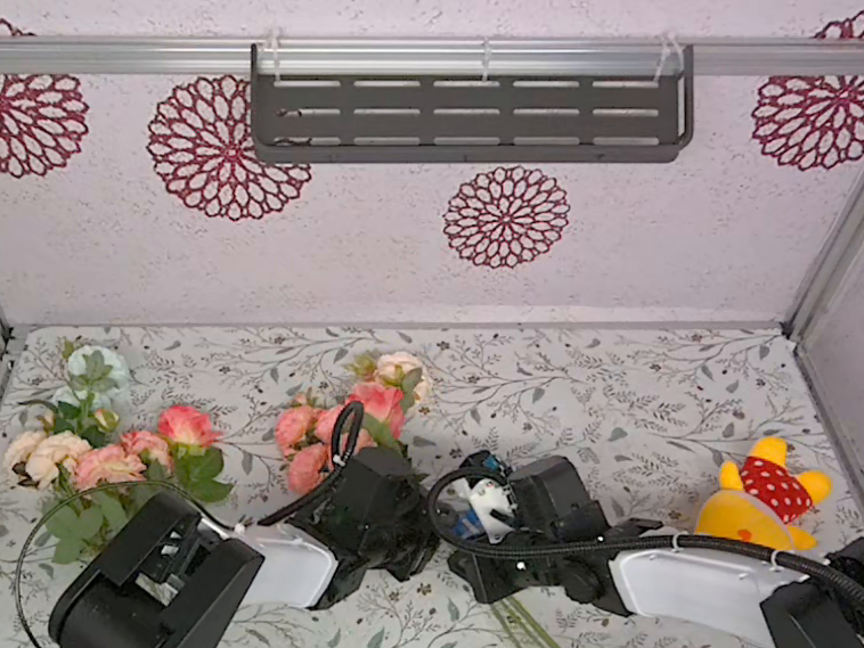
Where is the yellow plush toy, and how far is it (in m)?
(761, 500), 0.971 m
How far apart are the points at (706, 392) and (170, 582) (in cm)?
84.4
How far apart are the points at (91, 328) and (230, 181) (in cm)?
32.8
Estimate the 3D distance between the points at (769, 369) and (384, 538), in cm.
67.2
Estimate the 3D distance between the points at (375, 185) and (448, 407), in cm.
30.9
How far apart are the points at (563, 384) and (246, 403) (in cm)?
44.0
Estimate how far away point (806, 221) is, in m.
1.146
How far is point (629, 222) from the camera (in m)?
1.155
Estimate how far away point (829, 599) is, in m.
0.503
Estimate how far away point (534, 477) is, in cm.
77.2
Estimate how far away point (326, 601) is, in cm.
75.8
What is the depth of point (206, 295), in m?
1.234
